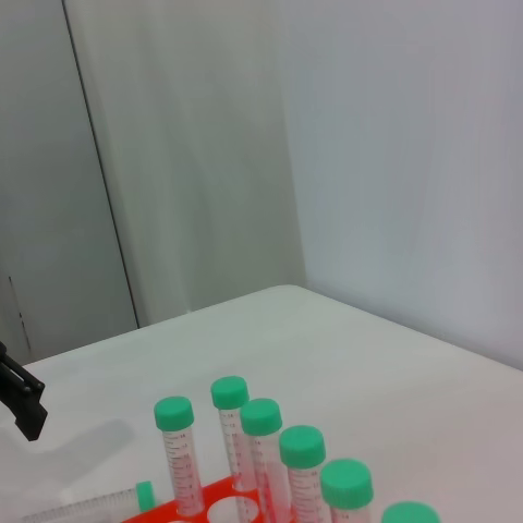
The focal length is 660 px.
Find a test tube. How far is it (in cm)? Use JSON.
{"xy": [344, 478], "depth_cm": 26.2}
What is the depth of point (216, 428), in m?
0.56
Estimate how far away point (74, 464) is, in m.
0.54
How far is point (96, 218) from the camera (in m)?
1.92
